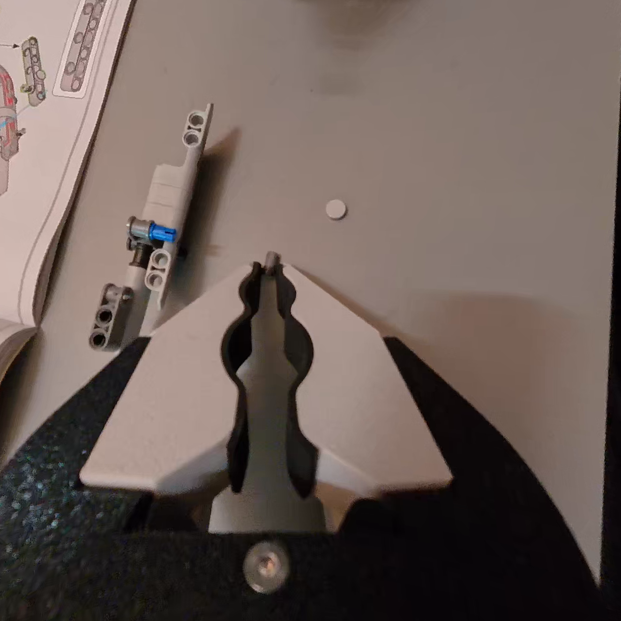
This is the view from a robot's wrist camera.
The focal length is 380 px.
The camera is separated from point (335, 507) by 2.9 in.
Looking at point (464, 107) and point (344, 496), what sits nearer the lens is point (344, 496).
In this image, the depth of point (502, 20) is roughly 6.7 in.
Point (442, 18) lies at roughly 6.7 in from the camera.
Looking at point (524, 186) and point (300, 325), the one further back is point (524, 186).
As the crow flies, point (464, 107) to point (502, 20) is 1.7 in.
